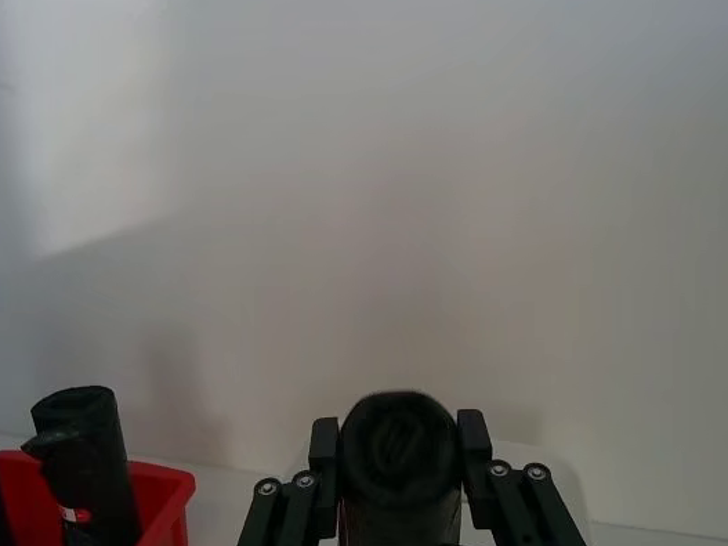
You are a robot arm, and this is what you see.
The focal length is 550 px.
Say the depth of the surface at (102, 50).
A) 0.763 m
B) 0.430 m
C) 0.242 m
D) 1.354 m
B
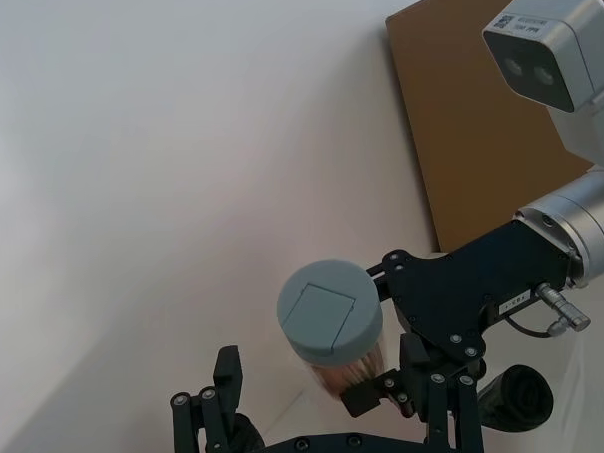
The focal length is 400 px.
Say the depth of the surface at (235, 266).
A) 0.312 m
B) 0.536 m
B
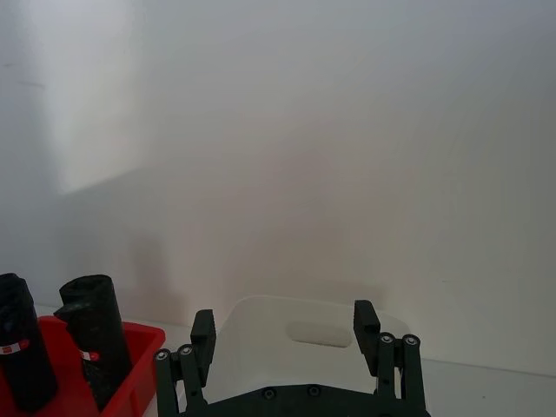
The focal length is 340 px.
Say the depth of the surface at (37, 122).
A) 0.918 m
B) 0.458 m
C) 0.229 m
B
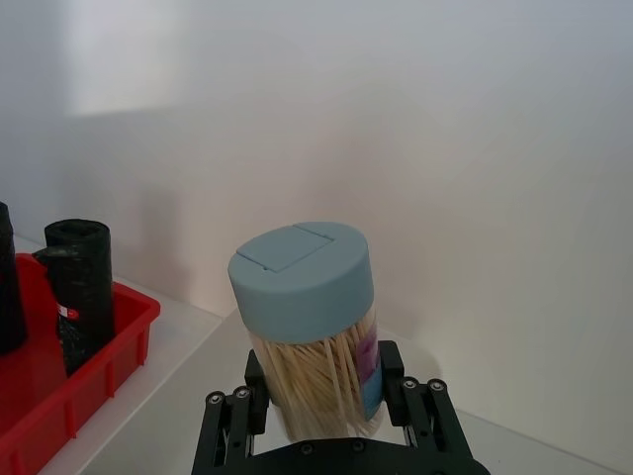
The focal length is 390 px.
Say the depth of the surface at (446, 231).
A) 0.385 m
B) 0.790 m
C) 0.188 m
A
